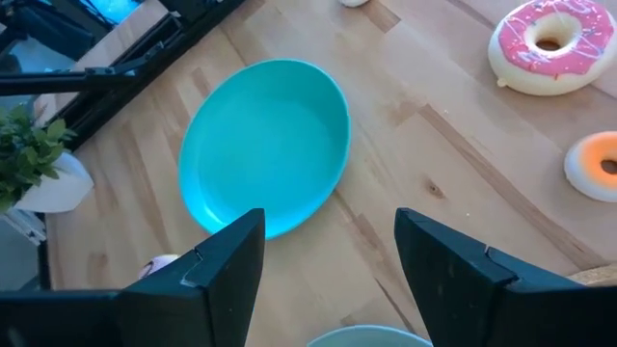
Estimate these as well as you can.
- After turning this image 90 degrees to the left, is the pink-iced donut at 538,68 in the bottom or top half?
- top
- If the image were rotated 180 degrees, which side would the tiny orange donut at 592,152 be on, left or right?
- left
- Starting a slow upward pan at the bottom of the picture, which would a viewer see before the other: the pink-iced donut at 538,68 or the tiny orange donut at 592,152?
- the tiny orange donut
